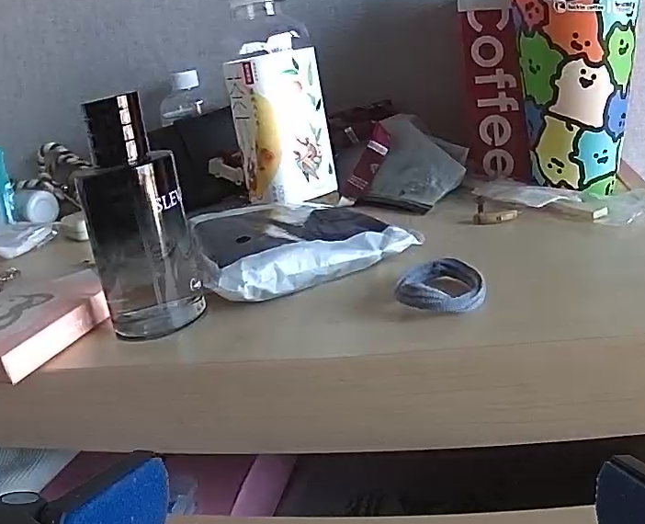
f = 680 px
What is the direct line distance between the surface at (283, 303) and the surface at (262, 177) in inches?
About 6.9 in apart.
Camera-to-surface at (6, 462) range in inches?
I'd estimate 13.9 in.
Check: the surface at (587, 241) nearer than 7.9 in to camera? True or false?
false
I'd like to know which is nearer the camera: the surface at (262, 177) or the surface at (283, 303).
The surface at (283, 303).
